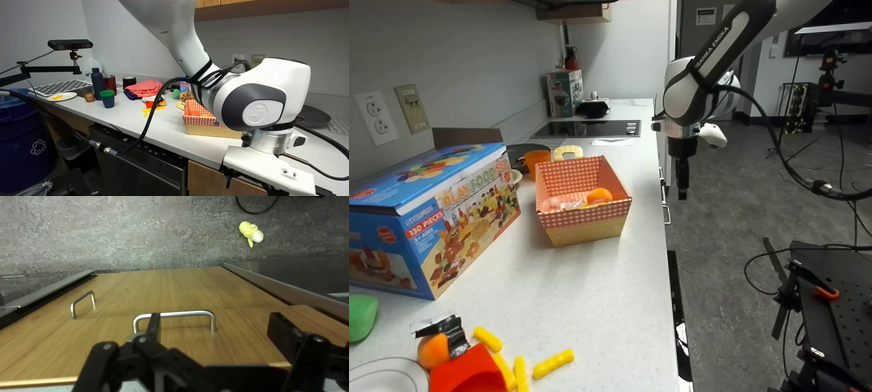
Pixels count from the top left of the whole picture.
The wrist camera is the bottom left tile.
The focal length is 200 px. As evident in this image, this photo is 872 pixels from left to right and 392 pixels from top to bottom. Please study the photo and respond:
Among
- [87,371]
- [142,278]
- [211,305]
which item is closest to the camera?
[87,371]

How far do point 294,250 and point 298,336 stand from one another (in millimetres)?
1007

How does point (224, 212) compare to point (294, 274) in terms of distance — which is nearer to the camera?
point (294, 274)

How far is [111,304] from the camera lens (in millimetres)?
451

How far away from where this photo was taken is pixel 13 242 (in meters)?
0.92

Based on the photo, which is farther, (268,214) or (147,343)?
(268,214)

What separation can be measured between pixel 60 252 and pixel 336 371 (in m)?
1.06

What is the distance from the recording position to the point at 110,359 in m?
0.10

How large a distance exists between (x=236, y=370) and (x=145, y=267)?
905 mm

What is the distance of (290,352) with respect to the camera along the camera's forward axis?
0.13 meters

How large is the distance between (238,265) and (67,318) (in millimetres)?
588

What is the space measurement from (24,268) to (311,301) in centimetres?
112.9

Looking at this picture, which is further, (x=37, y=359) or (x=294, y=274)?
(x=294, y=274)

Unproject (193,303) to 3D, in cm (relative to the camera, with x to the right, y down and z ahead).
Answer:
(4.0, 1.9, 42.7)

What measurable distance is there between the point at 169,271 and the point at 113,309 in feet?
1.39

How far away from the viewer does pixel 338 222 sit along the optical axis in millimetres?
934

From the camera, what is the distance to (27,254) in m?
0.93

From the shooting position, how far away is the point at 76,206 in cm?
88.6

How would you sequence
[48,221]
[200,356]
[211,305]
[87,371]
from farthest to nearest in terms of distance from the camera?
[48,221]
[211,305]
[200,356]
[87,371]

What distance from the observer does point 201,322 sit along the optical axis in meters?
0.29

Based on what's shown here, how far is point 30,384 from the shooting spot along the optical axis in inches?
7.23

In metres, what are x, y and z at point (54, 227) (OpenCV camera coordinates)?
(-0.548, -0.305, 0.907)

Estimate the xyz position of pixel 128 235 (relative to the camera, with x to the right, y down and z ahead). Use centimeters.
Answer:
(-21.5, -27.2, 92.3)
